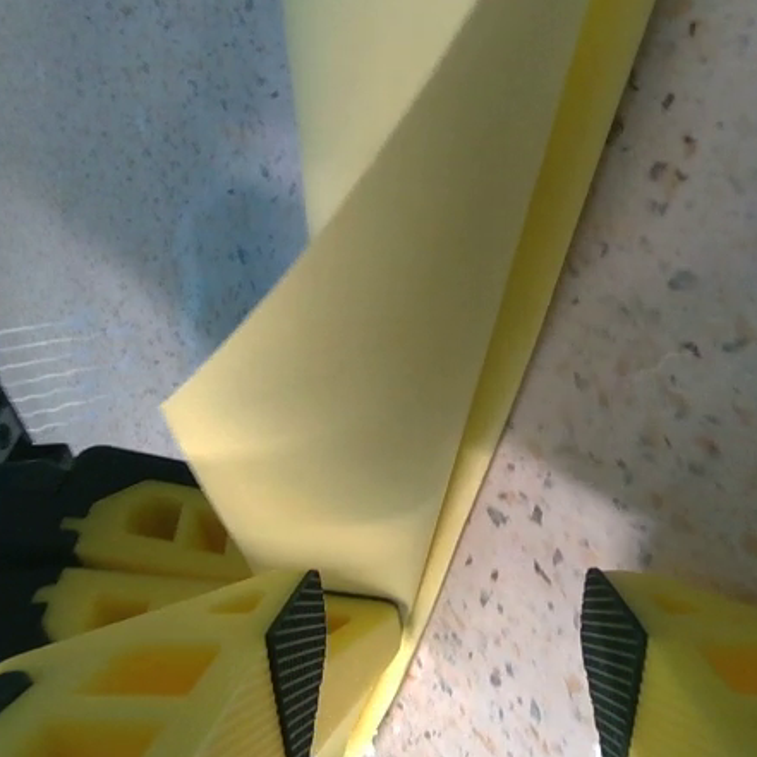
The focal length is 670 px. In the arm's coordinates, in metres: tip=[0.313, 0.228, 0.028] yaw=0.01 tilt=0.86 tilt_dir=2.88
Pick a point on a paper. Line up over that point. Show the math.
Paper: at (409, 194)
Going straight down, the gripper lands at: (553, 547)
Gap right in the image: about -0.010 m
Gap up in the image: about 0.054 m
Image right, in the arm's axes = (cos(yaw), sin(yaw)) = (cos(0.01), sin(0.01)) = (1.000, 0.010)
Image up, in the arm's axes = (-sin(yaw), cos(yaw)) = (-0.010, 1.000)
Move = gap right * image right + gap up * image up = -0.010 * (1.000, 0.010) + 0.054 * (-0.010, 1.000) = (-0.011, 0.054) m
Target = tip + move = (0.313, 0.228) + (-0.011, 0.054) = (0.302, 0.282) m
Length of the move = sqrt((-0.011)^2 + 0.054^2) = 0.055 m
Lined up before the move (within 0.02 m)? 0.055 >= 0.02, so no
